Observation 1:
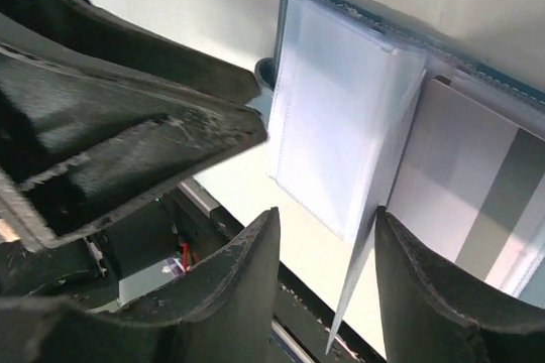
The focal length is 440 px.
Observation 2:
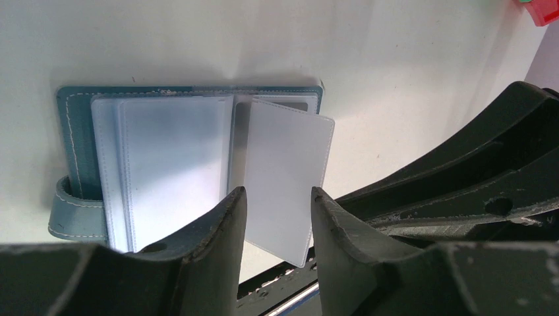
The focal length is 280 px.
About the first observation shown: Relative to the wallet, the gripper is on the left.
